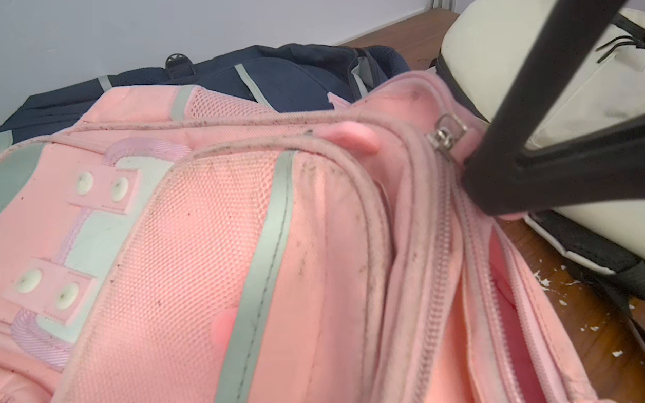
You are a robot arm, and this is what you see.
Measured from the camera, is the spot at 262,6 farther than the spot at 123,376? (yes/no)

yes

Tell which is farther away: the pink fabric backpack seen at 146,296 or the spot at 65,162.

the spot at 65,162

i need the depth for the spot at 276,254

5.2 in

Find the distance between the spot at 473,371 and the camera.

3.8 in

what's the real distance the spot at 473,371 to the pink fabric backpack seen at 146,296

4.9 in

Of the spot at 290,294 and the spot at 282,177, which lies nearer to the camera?

the spot at 290,294

How far is it from the spot at 276,254 over to the spot at 123,376?

2.7 in

Not the pixel distance, the real one: how far is the spot at 262,6 from the spot at 290,294?

19.4 in

